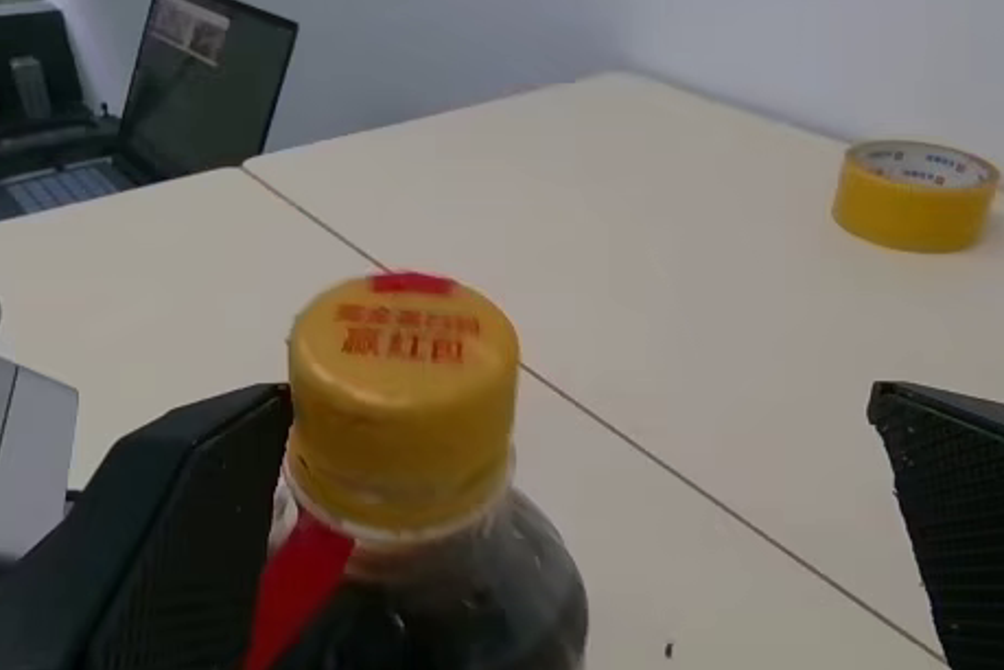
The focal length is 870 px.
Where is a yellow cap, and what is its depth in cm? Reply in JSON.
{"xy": [405, 360], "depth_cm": 9.5}
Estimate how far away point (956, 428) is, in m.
0.09
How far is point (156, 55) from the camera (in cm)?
85.9
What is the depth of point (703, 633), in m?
0.26
